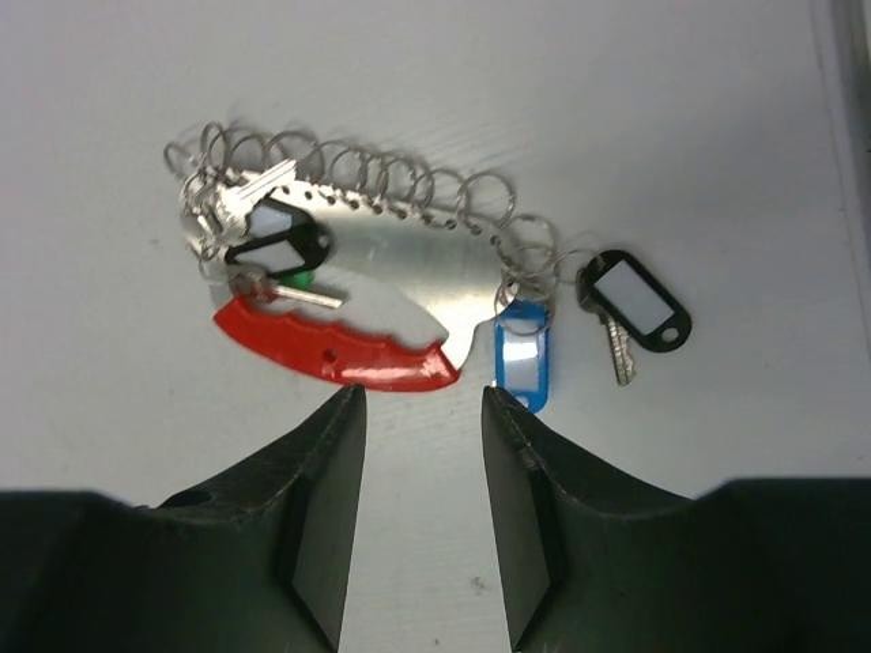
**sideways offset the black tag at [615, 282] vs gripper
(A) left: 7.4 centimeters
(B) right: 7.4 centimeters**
(B) right: 7.4 centimeters

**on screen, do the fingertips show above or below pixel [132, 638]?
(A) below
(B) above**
(B) above

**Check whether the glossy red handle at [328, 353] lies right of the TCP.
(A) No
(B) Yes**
(A) No

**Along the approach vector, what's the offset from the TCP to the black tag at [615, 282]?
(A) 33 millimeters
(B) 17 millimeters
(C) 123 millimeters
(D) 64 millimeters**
(D) 64 millimeters

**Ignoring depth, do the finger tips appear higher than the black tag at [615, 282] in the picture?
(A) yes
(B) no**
(B) no

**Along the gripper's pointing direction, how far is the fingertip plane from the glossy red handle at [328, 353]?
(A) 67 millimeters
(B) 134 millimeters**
(A) 67 millimeters

